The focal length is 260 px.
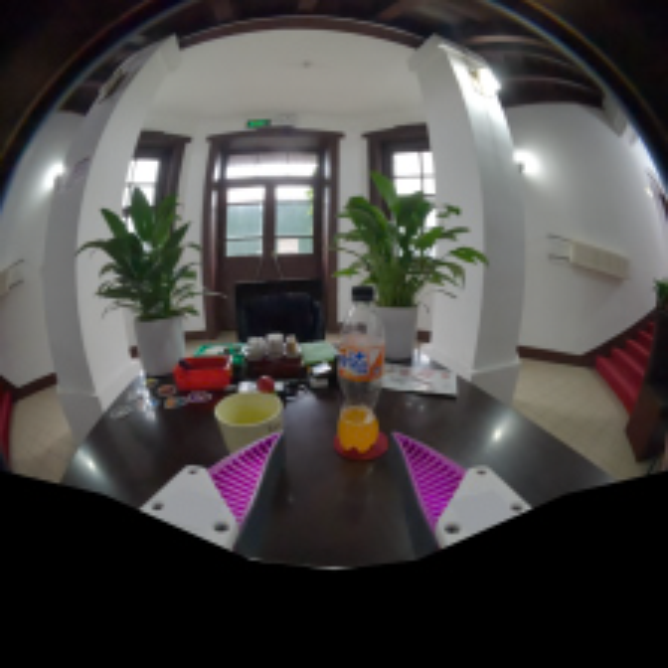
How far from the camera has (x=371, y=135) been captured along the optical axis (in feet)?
9.707

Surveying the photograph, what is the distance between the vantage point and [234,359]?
0.636 metres

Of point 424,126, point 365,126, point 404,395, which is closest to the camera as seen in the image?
point 404,395

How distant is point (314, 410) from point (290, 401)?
0.211ft

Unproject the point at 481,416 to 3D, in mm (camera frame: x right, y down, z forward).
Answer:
(292, 167, 443)

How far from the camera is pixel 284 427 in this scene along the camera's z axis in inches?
17.09

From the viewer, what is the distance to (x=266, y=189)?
3.353 metres

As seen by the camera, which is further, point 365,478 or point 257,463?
point 365,478

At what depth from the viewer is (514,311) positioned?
129.0cm

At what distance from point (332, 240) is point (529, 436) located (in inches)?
135.21

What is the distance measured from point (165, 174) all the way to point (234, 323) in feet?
8.763

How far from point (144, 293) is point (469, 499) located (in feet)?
2.404

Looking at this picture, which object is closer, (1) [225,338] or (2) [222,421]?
(2) [222,421]

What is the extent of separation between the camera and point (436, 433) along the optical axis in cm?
40.5

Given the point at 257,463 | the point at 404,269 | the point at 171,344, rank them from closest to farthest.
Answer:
the point at 257,463 → the point at 171,344 → the point at 404,269

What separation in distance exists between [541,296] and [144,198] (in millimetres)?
3607

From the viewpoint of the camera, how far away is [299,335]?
3.746 feet

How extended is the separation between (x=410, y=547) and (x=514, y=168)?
187.2cm

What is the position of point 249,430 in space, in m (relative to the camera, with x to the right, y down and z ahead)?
(-0.104, 0.118, 0.286)

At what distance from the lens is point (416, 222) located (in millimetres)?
695

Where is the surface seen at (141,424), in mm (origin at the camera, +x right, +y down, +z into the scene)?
(-382, 182, 379)

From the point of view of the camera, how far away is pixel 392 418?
0.461 meters

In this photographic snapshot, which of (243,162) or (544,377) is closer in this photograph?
(544,377)
